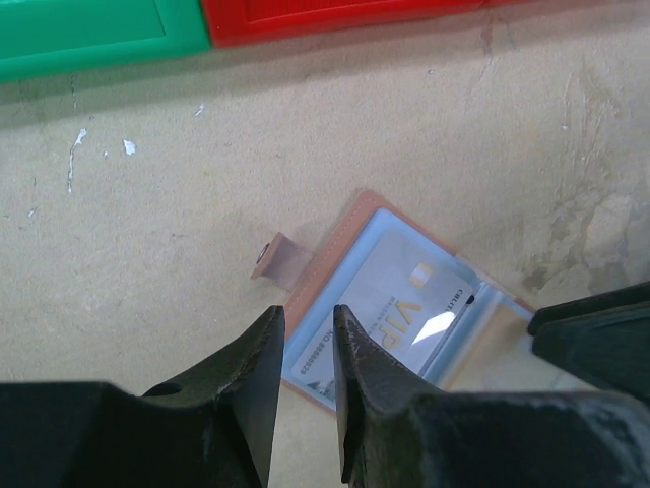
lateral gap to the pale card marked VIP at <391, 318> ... 4 centimeters right.
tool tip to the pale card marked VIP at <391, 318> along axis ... 2 centimeters.
